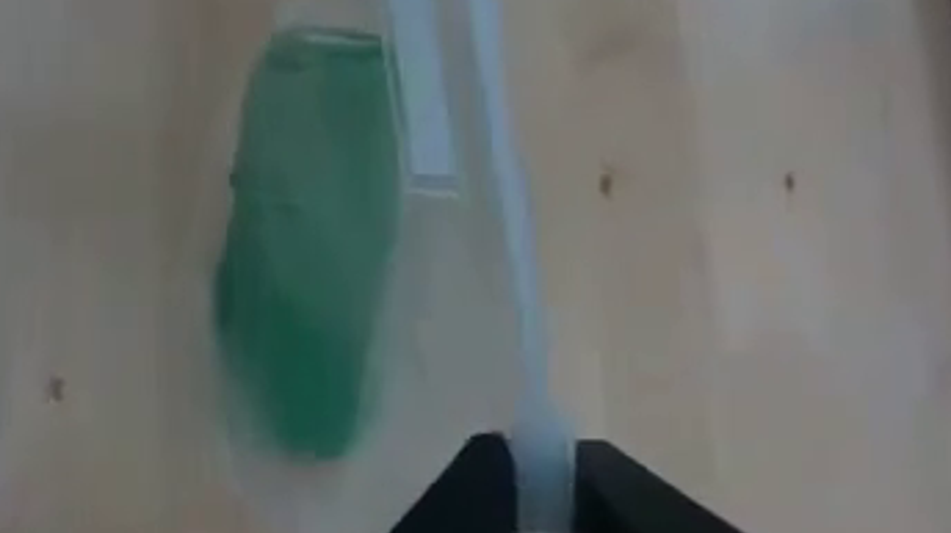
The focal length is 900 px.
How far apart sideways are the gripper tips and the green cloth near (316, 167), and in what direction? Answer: Left: 0.050 m
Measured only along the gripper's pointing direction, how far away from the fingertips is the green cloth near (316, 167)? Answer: 0.158 m
